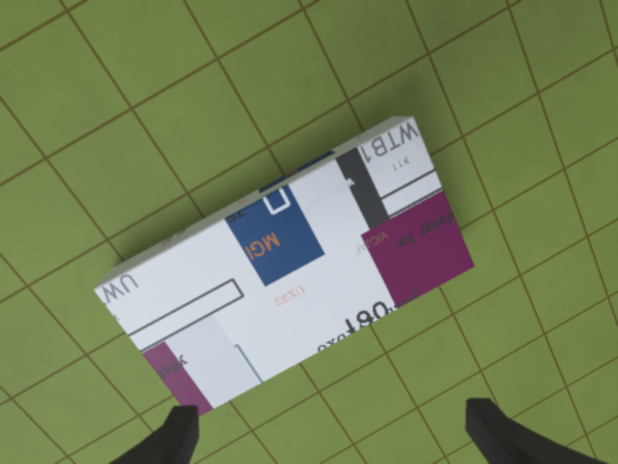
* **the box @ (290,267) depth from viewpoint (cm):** 20.3
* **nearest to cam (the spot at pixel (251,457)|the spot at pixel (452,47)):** spot at pixel (452,47)
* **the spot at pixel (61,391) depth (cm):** 23.4
